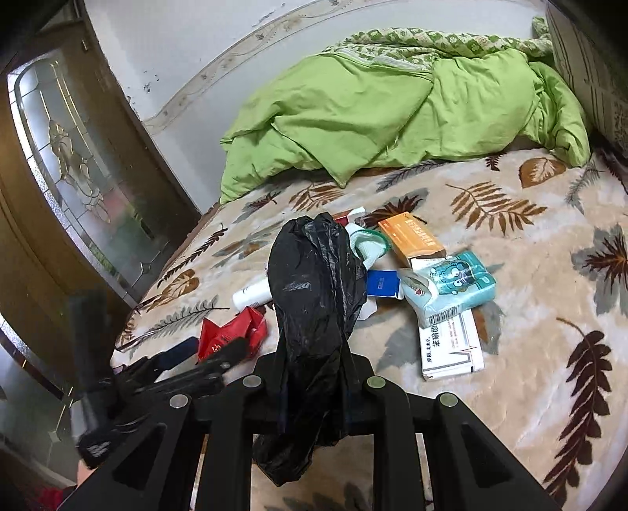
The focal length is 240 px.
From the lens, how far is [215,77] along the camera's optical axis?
2.229ft

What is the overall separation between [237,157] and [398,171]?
0.469 m

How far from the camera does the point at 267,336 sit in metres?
0.264

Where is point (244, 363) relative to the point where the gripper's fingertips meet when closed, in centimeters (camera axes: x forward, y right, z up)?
(11.5, -7.2, -6.4)

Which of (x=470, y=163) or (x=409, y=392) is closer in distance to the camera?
(x=409, y=392)

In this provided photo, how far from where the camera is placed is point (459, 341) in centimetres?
16.0

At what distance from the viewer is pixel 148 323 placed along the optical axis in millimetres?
417

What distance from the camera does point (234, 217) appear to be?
0.618 meters

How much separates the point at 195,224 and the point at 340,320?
1.169 meters

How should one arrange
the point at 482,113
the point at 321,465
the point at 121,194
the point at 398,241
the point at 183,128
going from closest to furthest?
the point at 321,465 < the point at 398,241 < the point at 482,113 < the point at 121,194 < the point at 183,128

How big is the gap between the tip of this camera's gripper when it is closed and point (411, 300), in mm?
105

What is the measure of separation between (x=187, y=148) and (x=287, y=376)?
3.980ft

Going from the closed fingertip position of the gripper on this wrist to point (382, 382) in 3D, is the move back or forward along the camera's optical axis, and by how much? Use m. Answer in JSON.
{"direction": "back", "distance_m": 0.052}

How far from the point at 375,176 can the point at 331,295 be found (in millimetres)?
429

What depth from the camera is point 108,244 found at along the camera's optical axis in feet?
2.300

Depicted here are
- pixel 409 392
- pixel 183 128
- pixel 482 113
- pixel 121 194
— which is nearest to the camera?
pixel 409 392

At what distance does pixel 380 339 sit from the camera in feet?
0.695

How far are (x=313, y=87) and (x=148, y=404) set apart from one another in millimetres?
593

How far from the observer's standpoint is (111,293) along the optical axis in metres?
0.698

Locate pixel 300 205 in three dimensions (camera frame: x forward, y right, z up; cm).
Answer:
(49.1, -1.9, 13.7)

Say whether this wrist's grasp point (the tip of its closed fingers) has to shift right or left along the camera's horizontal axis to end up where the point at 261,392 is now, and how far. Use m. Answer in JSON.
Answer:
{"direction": "left", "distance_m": 0.018}

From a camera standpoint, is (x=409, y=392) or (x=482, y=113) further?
(x=482, y=113)

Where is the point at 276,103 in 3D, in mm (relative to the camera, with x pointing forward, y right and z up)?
(461, -77, 389)

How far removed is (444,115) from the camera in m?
0.372

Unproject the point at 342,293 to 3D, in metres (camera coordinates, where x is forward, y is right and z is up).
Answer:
(0.113, 0.015, -0.011)

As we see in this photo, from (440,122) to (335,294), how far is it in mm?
502

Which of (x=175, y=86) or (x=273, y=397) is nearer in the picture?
(x=273, y=397)
